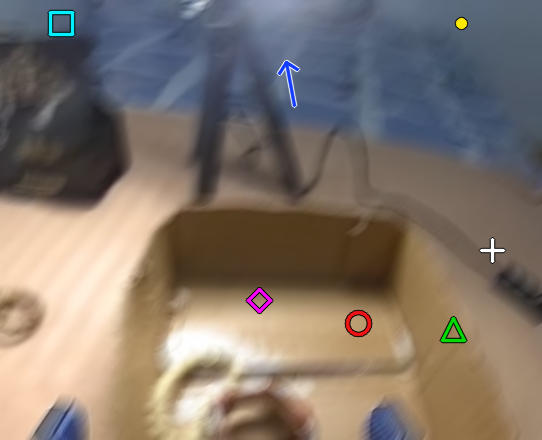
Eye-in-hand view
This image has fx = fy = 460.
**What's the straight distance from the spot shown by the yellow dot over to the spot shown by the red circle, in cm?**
144.0

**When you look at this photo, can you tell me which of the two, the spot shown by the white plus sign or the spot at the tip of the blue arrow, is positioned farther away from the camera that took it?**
spot at the tip of the blue arrow

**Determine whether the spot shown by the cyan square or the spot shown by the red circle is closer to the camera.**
spot shown by the red circle

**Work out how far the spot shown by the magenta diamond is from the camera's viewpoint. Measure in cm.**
30.9

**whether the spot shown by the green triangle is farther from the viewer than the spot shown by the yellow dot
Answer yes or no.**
no

